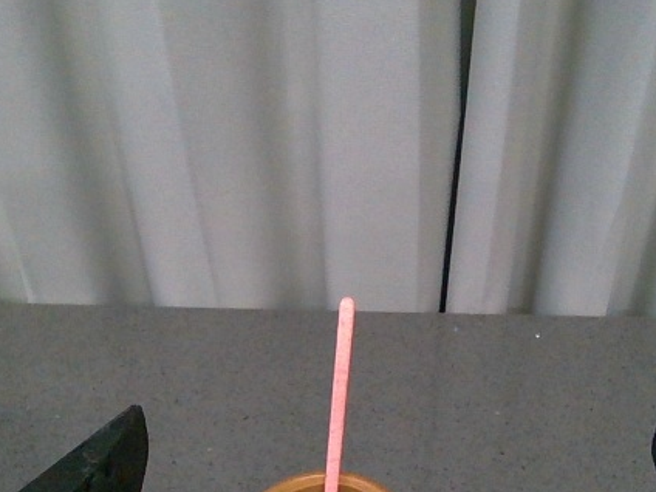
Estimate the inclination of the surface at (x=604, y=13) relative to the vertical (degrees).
2
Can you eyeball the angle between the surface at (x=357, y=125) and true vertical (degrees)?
4
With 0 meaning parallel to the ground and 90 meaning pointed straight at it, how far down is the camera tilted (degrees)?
26
